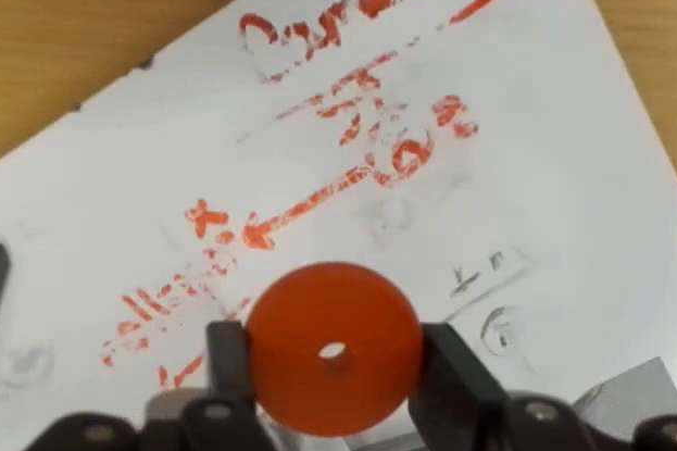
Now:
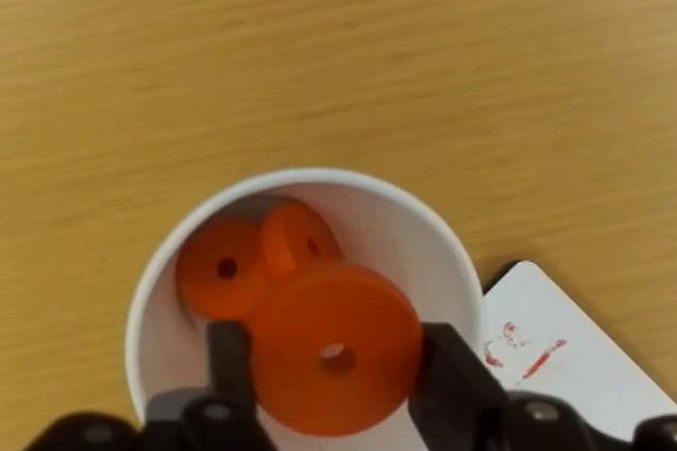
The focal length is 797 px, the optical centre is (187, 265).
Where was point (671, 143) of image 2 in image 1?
out of view
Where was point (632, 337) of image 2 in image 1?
[613, 14]
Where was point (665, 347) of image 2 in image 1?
[653, 42]
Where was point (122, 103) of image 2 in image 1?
out of view
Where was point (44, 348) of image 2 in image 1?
out of view
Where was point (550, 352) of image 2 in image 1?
out of view
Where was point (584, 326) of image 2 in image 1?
out of view
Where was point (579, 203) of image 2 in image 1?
out of view
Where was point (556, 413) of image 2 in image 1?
on the gripper
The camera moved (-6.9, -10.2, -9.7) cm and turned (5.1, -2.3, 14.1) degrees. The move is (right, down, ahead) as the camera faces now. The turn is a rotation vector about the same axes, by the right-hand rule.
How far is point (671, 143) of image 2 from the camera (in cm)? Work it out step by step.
Match in image 1: out of view, so can't triangulate
Depth ≈ 29.8 cm
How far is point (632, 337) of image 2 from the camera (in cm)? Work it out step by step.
Match in image 1: (613, 14)
Lens distortion: small
Corrected for the turn = (613, 14) rotated by (-5.1, 2.3, -14.1) degrees = (576, -13)
Shift in y = -13 − 337 = -350 px
Pixels from centre = -13 − 265 = -278 px
Depth = (focal length × move down − pixels from centre × move ahead) ÷ shift = (797 × (-10.2) − (-278) × (-9.7)) ÷ (-350) = (-8129.4 − 2696.6) ÷ (-350) = -10826 ÷ (-350) = 30.9 cm
